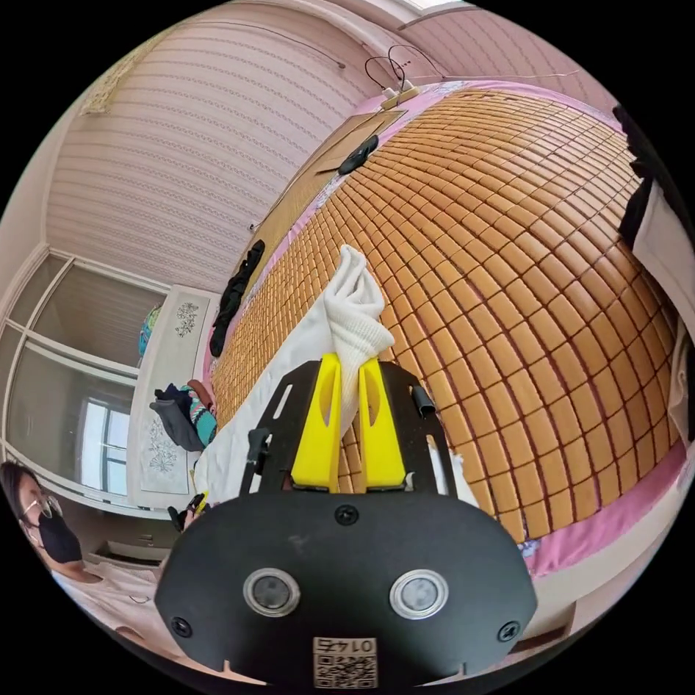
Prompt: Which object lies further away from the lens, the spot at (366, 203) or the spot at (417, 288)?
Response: the spot at (366, 203)

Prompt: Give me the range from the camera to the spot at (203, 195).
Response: 99.5 cm

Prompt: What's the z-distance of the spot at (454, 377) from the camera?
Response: 17.3 cm

